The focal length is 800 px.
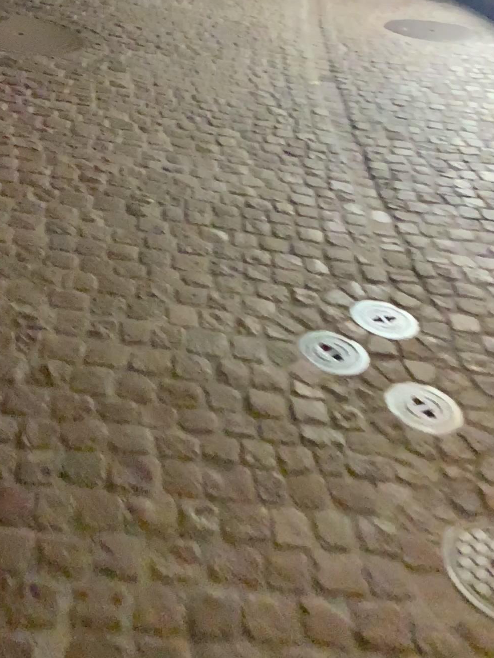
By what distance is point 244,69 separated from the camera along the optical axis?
439cm

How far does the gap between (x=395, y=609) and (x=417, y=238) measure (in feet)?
5.51

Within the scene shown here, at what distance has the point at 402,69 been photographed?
4945 millimetres

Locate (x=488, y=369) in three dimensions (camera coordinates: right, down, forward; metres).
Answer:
(0.69, 0.12, 2.35)

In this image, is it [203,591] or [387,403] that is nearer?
[203,591]

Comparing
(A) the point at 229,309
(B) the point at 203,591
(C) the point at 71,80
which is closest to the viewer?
(B) the point at 203,591

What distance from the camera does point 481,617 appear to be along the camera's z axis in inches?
63.8

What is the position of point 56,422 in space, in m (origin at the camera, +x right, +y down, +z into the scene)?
(-0.43, 0.21, 1.80)

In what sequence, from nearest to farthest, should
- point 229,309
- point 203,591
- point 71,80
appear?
1. point 203,591
2. point 229,309
3. point 71,80

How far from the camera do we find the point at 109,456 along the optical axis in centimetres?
175

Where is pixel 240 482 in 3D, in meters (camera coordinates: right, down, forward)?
(-0.01, 0.33, 1.78)

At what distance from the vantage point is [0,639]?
136cm

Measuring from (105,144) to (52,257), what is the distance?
94 cm

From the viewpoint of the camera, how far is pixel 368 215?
3.08m

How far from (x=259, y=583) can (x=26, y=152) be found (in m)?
1.96

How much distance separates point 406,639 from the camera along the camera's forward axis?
154cm

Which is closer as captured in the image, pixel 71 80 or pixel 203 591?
pixel 203 591

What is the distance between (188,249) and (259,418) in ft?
2.63

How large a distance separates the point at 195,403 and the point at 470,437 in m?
0.70

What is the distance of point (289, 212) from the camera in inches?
117

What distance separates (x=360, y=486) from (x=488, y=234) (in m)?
1.60

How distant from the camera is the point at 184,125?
3497 millimetres
